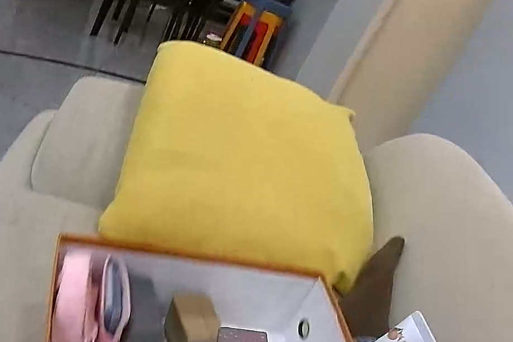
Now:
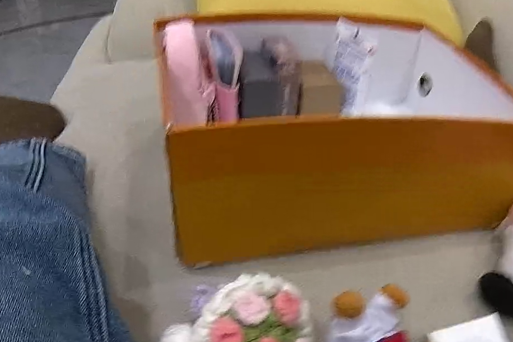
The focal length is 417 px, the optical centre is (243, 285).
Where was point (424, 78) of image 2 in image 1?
[304, 322]
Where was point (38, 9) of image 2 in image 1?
[10, 30]
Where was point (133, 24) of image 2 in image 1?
[64, 147]
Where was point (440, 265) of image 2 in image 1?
out of view
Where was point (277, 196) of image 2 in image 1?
out of view
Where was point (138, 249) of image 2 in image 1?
out of view
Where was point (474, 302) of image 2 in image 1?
out of view
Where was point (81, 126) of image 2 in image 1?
out of view
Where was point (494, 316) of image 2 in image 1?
out of view
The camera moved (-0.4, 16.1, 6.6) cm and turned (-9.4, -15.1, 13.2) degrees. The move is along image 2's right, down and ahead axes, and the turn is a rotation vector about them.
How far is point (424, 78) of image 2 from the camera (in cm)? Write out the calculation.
Match in image 1: (304, 322)
Lens distortion: too large to triangulate
Depth ≈ 39.4 cm
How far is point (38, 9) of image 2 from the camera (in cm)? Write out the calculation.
Match in image 1: (10, 30)
Lens distortion: too large to triangulate
Depth ≈ 199.1 cm
